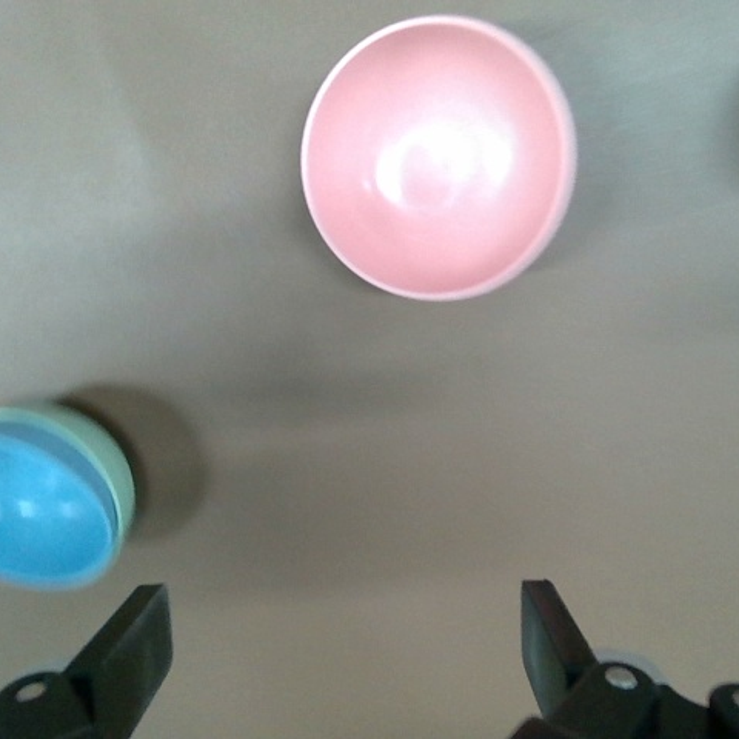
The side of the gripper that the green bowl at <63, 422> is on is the left.
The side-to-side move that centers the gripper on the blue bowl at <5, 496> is 27 centimetres to the left.
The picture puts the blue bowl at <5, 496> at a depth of 44 centimetres.
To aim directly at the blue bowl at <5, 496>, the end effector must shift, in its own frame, down.
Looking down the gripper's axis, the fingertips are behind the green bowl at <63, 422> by 25 centimetres.
